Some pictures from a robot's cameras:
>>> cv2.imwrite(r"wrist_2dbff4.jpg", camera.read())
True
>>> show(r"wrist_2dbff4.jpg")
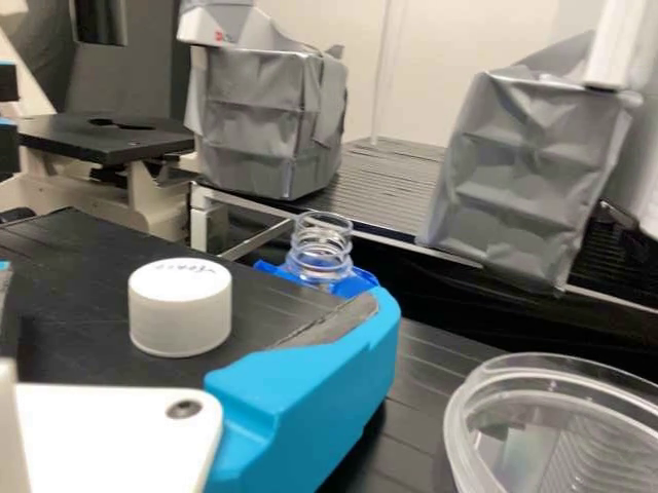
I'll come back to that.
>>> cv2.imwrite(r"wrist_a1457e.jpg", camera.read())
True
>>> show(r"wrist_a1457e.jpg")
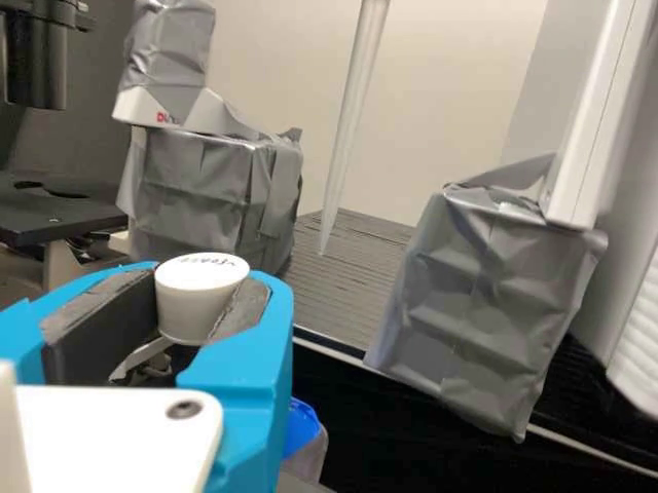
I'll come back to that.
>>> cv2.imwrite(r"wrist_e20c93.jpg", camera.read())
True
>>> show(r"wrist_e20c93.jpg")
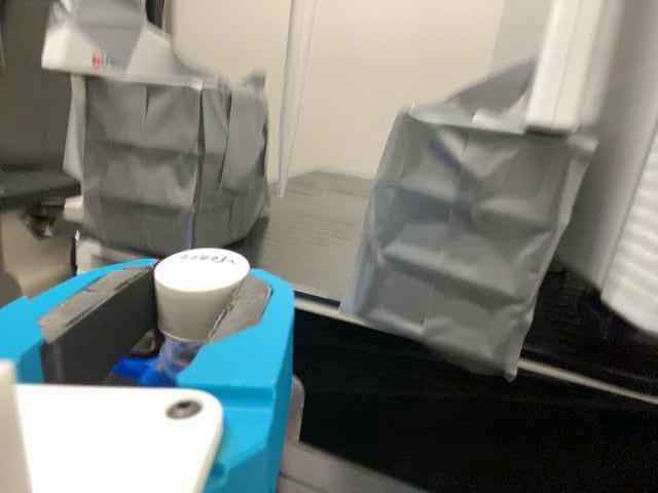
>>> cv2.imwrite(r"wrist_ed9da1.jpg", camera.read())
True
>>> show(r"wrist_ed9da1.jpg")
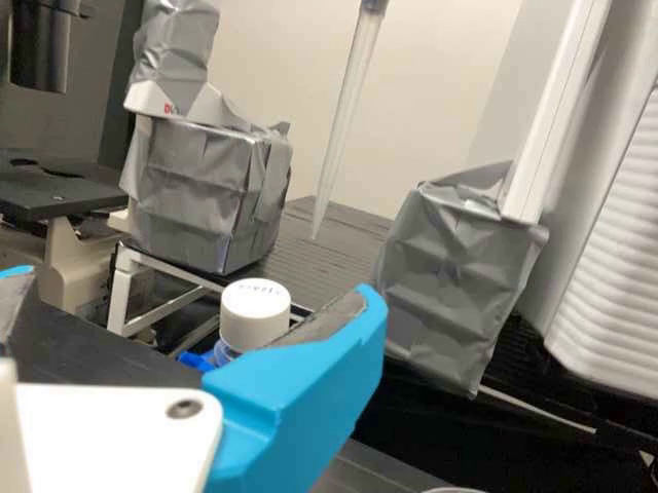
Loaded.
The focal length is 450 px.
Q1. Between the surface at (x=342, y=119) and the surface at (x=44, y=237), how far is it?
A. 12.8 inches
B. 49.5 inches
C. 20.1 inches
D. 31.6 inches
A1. A

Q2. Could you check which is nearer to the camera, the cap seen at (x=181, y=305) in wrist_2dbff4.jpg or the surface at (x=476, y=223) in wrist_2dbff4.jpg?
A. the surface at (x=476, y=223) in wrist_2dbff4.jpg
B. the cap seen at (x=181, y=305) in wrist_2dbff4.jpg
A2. B

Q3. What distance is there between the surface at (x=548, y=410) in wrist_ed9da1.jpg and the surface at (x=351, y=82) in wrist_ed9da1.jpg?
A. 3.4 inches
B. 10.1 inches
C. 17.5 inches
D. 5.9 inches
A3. B

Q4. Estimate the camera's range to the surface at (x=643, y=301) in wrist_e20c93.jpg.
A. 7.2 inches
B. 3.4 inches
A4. A

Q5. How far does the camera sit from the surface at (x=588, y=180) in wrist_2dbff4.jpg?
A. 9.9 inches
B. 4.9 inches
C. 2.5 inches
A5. A

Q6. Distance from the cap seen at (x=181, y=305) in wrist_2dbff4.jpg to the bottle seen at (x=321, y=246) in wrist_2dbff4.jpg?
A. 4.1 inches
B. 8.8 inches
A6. A

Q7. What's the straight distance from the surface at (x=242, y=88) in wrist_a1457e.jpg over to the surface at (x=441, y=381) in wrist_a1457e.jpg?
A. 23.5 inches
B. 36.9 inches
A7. B

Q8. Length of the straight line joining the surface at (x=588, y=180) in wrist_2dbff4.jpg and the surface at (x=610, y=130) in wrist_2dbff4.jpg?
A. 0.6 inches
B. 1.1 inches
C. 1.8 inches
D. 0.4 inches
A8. B

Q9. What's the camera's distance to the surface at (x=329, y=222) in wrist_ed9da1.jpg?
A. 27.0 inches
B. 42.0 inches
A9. A

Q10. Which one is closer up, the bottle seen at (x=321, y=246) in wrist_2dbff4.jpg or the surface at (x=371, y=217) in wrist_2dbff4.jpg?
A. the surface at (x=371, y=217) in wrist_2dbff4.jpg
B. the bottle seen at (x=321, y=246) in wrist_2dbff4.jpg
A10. B

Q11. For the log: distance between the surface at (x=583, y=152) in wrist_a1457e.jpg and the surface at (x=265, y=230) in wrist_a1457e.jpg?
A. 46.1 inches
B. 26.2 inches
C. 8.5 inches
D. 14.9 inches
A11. C

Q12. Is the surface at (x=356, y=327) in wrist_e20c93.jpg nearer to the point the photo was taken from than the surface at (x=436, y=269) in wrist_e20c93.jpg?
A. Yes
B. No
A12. B

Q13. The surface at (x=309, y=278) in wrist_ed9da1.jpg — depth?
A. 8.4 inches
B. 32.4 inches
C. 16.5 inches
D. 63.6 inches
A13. C

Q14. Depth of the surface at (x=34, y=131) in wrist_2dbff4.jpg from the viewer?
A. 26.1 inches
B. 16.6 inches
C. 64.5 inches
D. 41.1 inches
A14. B

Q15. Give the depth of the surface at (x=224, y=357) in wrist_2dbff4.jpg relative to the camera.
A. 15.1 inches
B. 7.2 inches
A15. B

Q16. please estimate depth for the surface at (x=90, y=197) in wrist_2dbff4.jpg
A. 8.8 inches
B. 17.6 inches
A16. B

